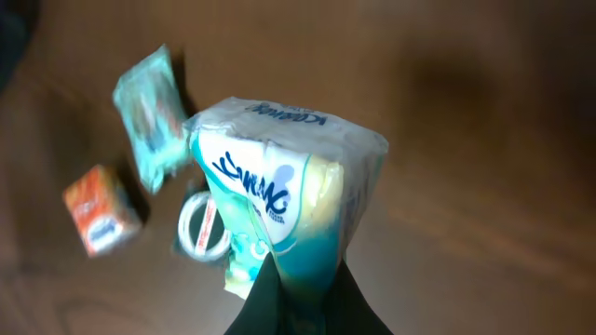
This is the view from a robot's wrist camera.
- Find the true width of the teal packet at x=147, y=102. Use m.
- 0.058 m.
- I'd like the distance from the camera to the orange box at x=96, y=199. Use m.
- 0.292 m.
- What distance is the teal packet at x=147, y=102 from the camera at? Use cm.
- 28.8 cm.
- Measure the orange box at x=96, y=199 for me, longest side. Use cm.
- 7.5 cm.
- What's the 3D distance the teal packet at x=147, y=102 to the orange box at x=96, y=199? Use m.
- 0.107 m.
